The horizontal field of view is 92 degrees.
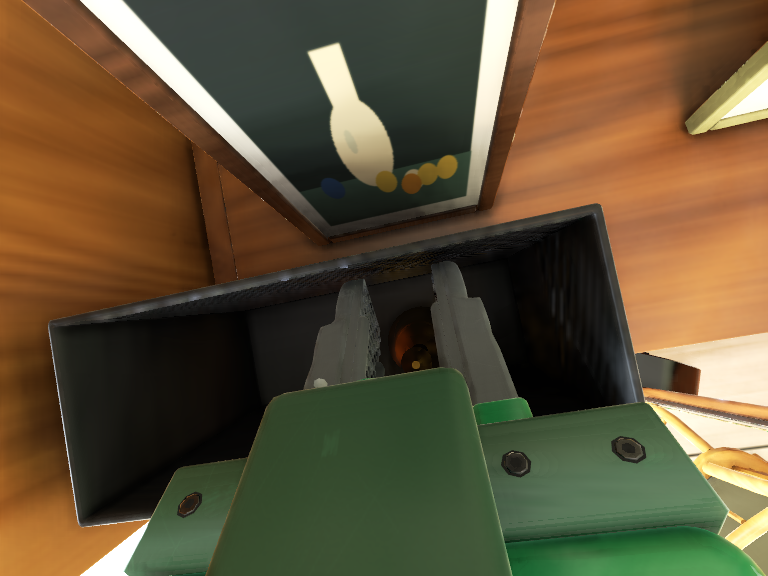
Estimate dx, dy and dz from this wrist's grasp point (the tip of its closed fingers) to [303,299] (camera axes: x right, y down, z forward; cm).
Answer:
(-7.1, 0.4, 13.1)

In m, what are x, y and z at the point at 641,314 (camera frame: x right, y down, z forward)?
(0.179, 0.018, 0.257)

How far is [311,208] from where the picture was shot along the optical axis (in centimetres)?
22.5

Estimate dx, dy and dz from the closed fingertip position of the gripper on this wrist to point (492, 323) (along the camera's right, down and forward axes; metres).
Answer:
(0.070, 0.021, 0.111)

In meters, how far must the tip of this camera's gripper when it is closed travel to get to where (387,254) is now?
0.033

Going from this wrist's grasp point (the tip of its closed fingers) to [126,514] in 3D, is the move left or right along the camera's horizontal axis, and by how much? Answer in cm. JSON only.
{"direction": "left", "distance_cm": 10.8}

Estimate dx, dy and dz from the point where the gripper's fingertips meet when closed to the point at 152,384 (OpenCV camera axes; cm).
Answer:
(-12.8, 4.5, 3.3)

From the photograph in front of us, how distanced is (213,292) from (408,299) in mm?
161

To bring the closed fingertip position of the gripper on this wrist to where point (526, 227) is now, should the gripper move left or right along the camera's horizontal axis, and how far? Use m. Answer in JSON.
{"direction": "right", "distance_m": 0.040}

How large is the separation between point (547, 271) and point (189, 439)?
0.214m

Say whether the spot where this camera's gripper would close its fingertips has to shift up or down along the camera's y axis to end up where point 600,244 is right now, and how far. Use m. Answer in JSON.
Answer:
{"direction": "up", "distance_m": 0.019}

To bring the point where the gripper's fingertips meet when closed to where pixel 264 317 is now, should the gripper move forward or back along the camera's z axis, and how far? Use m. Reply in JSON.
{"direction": "forward", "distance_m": 0.135}

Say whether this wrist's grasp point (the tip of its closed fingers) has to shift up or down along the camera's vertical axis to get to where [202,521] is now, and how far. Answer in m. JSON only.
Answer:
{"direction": "down", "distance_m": 0.038}

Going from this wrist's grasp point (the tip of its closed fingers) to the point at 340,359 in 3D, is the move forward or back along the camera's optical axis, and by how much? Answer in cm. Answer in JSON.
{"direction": "back", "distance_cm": 4.7}

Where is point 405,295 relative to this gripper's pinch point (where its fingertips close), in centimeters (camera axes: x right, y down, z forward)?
(0.8, 0.1, 12.0)

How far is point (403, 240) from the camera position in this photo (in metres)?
0.282

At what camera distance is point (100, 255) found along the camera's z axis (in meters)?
0.208

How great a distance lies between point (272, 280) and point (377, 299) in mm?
149

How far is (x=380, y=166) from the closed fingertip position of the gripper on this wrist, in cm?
7.5

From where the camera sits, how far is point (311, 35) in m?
0.111
